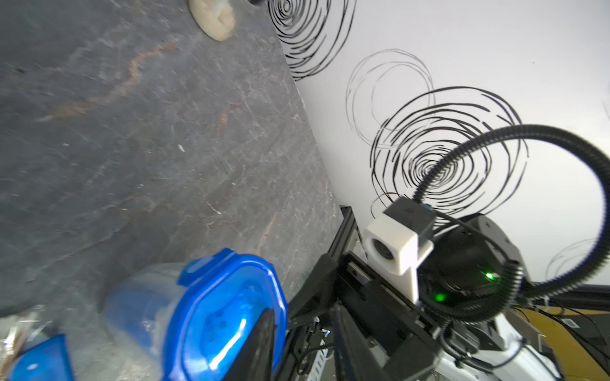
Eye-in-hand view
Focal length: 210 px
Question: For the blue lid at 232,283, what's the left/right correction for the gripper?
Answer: left: 4.3cm

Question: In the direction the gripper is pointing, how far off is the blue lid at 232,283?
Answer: 3.0cm

